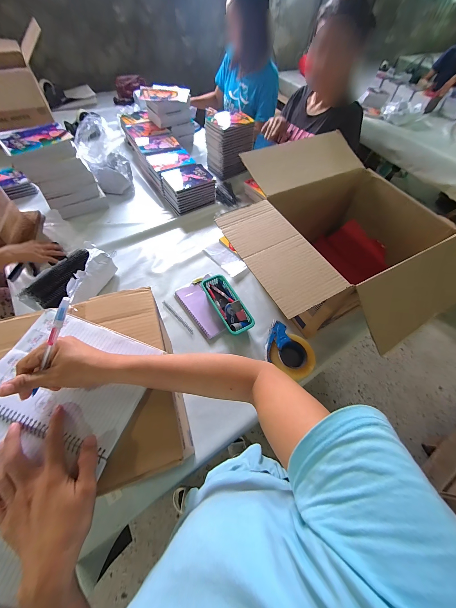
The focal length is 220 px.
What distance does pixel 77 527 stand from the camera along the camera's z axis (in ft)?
0.774

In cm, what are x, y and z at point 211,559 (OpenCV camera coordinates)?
(-1.4, 21.4, 18.6)

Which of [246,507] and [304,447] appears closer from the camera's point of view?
[304,447]

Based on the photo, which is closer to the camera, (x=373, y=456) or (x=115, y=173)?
(x=373, y=456)

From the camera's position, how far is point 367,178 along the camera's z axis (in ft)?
2.478

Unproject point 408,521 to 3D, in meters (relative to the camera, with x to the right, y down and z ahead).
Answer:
(0.107, 0.129, 0.131)

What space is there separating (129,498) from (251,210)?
76.6 cm

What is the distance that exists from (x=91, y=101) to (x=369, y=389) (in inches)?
127.49

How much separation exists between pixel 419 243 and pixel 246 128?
3.315 feet

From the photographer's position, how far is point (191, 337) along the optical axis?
718 millimetres

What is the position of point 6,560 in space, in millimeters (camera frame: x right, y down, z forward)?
(-248, 286, 247)

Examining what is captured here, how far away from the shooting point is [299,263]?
1.662 ft

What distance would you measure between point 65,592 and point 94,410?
165 millimetres

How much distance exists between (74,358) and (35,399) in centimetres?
10.7

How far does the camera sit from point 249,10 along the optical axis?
117.6 centimetres

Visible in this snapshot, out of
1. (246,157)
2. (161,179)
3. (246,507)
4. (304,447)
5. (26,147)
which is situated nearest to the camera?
(304,447)

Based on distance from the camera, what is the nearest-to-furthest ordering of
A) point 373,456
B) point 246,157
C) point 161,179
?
point 373,456 → point 246,157 → point 161,179

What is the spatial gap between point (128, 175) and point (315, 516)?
4.632 feet

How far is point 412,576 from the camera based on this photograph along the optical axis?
0.385 feet

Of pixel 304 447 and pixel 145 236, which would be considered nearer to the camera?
pixel 304 447

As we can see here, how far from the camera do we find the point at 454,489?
3.776ft

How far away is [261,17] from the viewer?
122.2 centimetres

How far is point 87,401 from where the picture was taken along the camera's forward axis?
0.318 meters
